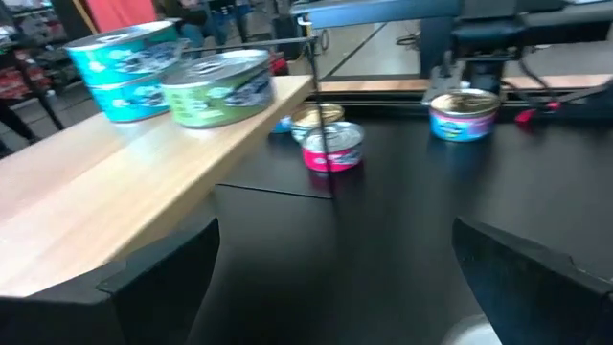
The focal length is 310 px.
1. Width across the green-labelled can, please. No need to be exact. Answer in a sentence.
A gripper closing on the green-labelled can needs an opening of about 8 cm.
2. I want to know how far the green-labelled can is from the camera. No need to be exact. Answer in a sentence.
The range from the camera to the green-labelled can is 21 cm.
